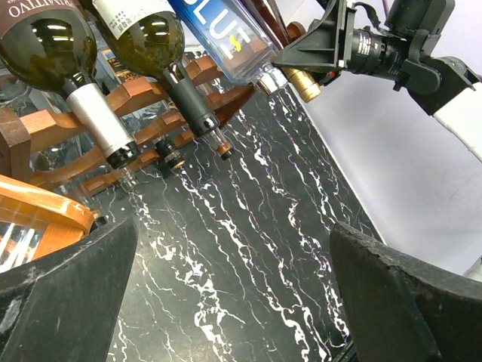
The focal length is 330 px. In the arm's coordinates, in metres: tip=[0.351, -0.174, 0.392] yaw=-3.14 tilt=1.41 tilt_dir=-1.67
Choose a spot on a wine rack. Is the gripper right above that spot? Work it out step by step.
Wine rack: at (22, 135)
Spot straight below the gripper: (84, 313)
Offset right in the picture ≈ -0.103 m
Offset up in the picture ≈ 0.081 m
Picture right, in the arm's axes = (cos(yaw), sin(yaw)) = (cos(-3.14), sin(-3.14)) = (-1.000, -0.002)
Picture up, in the arm's axes = (-sin(yaw), cos(yaw)) = (0.002, -1.000)
Move = offset right × picture right + offset up × picture up = -0.103 × (-1.000, -0.002) + 0.081 × (0.002, -1.000) = (0.103, -0.081) m
New position = tip + move = (0.351, -0.174) + (0.103, -0.081) = (0.454, -0.255) m
Length of the move = √(0.103² + (-0.081)²) = 0.131 m
Lined up (within 0.02 m)? 0.131 ≥ 0.02, so no
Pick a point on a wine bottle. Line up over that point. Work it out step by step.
Wine bottle: at (35, 29)
Spot straight below the gripper: (84, 313)
Offset right in the picture ≈ -0.116 m
Offset up in the picture ≈ 0.157 m
Picture right, in the arm's axes = (cos(yaw), sin(yaw)) = (cos(-3.14), sin(-3.14)) = (-1.000, -0.002)
Picture up, in the arm's axes = (-sin(yaw), cos(yaw)) = (0.002, -1.000)
Move = offset right × picture right + offset up × picture up = -0.116 × (-1.000, -0.002) + 0.157 × (0.002, -1.000) = (0.116, -0.157) m
New position = tip + move = (0.351, -0.174) + (0.116, -0.157) = (0.467, -0.331) m
Length of the move = √(0.116² + (-0.157)²) = 0.195 m
Lined up before moving (within 0.02 m)? 0.195 ≥ 0.02, so no
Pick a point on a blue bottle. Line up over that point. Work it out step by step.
Blue bottle: at (231, 36)
Spot straight below the gripper: (84, 313)
Offset right in the picture ≈ 0.043 m
Offset up in the picture ≈ 0.246 m
Picture right, in the arm's axes = (cos(yaw), sin(yaw)) = (cos(-3.14), sin(-3.14)) = (-1.000, -0.002)
Picture up, in the arm's axes = (-sin(yaw), cos(yaw)) = (0.002, -1.000)
Move = offset right × picture right + offset up × picture up = 0.043 × (-1.000, -0.002) + 0.246 × (0.002, -1.000) = (-0.043, -0.246) m
New position = tip + move = (0.351, -0.174) + (-0.043, -0.246) = (0.308, -0.420) m
Length of the move = √((-0.043)² + (-0.246)²) = 0.250 m
Lined up before moving (within 0.02 m)? 0.250 ≥ 0.02, so no
